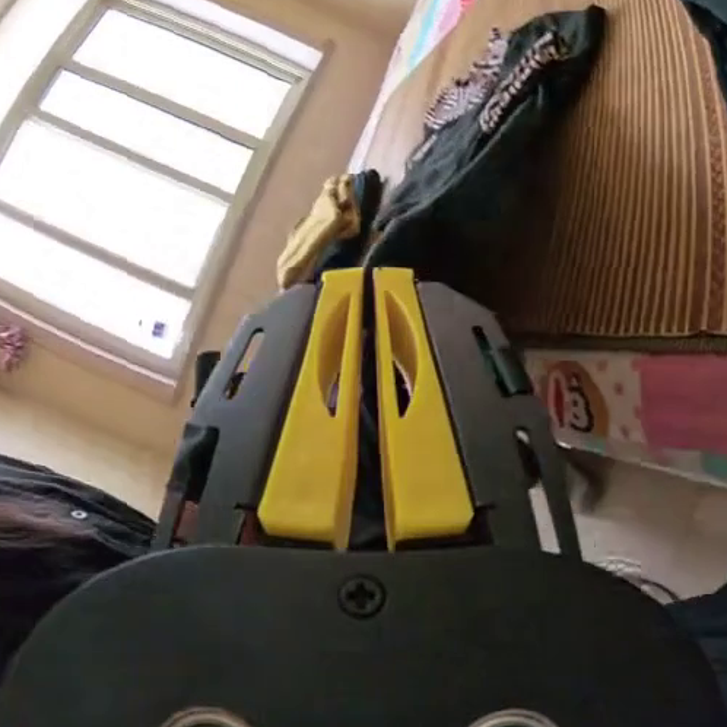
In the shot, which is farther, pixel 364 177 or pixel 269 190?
pixel 269 190

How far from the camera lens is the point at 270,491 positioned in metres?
0.069

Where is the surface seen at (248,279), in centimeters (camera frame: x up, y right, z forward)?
(35.4, -49.8, 168.8)

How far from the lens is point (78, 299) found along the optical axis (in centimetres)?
158.6

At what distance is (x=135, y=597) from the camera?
48mm

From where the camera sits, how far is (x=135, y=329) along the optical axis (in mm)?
1681

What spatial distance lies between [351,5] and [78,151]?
1.540 meters

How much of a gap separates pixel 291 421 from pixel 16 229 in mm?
2220

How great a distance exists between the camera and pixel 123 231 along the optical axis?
1.616 metres

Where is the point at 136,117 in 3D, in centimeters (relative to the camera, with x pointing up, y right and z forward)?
(114.8, -112.6, 154.6)

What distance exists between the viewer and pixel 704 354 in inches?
7.19

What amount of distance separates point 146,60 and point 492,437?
7.783 feet

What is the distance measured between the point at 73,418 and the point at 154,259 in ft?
2.652

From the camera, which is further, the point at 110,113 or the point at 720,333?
the point at 110,113

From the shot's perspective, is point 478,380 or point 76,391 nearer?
point 478,380

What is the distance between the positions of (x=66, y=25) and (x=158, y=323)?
1.762m

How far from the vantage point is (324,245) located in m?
0.798

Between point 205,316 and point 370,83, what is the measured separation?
53.36 inches

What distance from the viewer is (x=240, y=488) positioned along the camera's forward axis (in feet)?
0.223

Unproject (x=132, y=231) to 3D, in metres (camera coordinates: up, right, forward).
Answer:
(0.572, -1.078, 1.628)

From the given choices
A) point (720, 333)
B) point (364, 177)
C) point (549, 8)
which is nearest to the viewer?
point (720, 333)

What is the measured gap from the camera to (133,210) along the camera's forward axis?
5.301 feet

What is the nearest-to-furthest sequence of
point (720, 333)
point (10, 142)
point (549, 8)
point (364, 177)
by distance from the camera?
point (720, 333)
point (549, 8)
point (364, 177)
point (10, 142)
